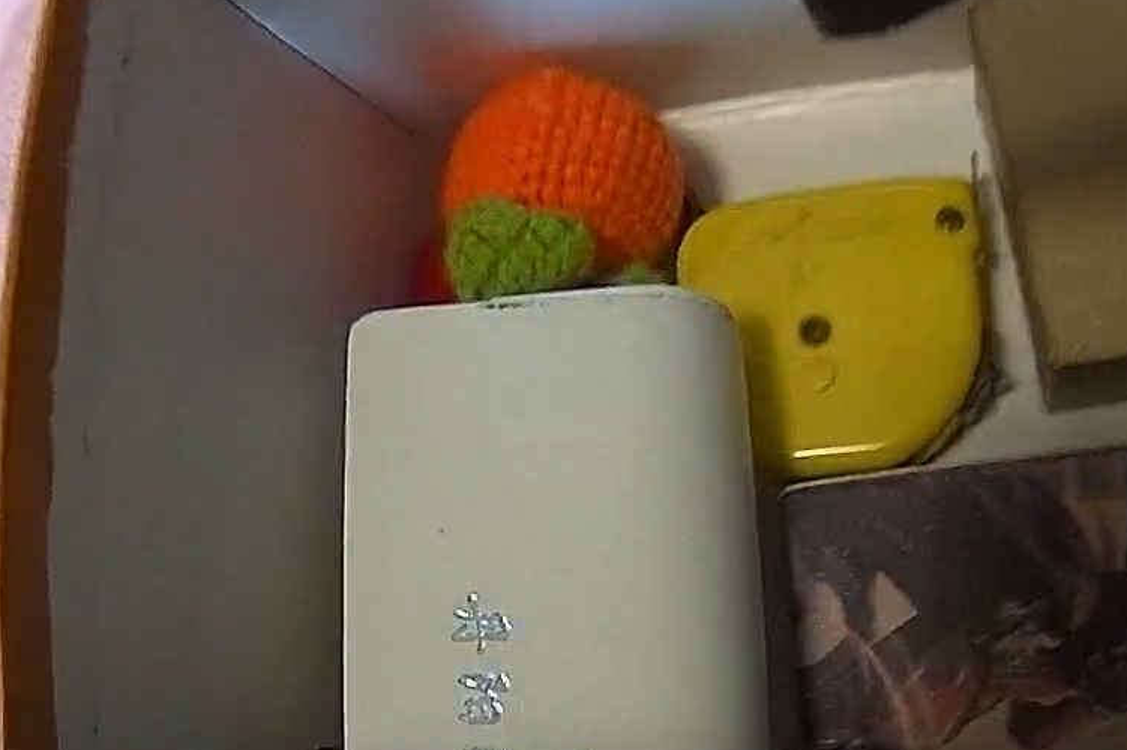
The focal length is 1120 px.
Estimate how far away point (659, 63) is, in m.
0.19
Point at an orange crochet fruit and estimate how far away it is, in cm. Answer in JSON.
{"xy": [552, 138], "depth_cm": 18.0}
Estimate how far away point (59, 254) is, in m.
0.12
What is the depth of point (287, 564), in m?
0.16
